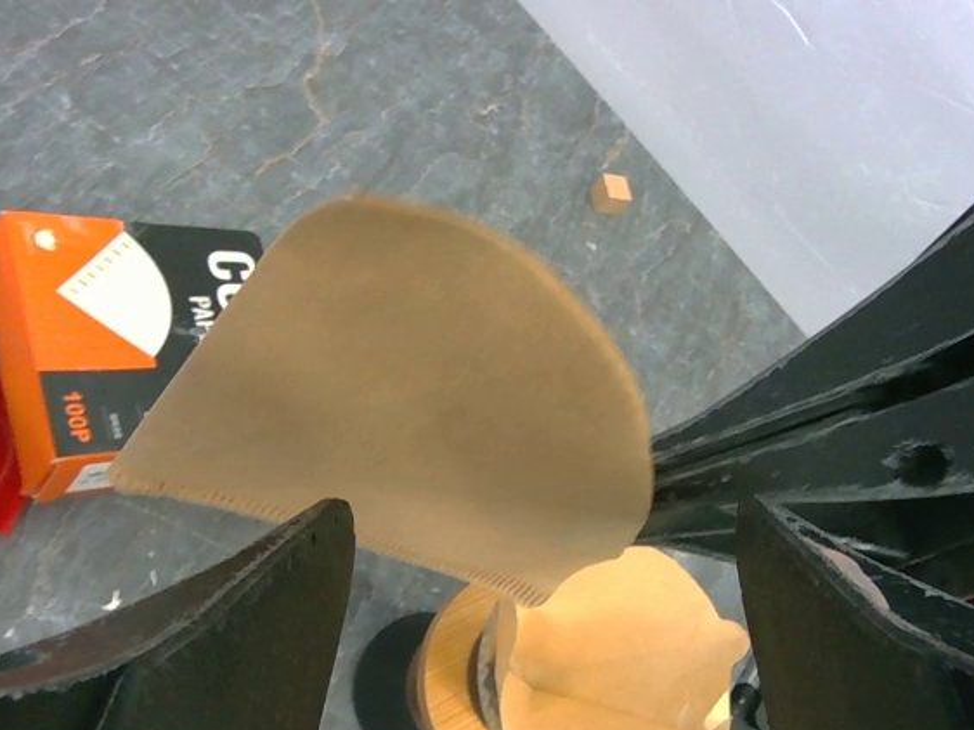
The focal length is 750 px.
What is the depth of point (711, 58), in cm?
69.3
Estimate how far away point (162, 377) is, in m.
0.382
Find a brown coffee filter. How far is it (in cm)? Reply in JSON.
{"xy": [302, 397], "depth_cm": 13.7}
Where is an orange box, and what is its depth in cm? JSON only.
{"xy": [108, 290], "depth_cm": 38.2}
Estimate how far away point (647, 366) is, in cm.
64.6
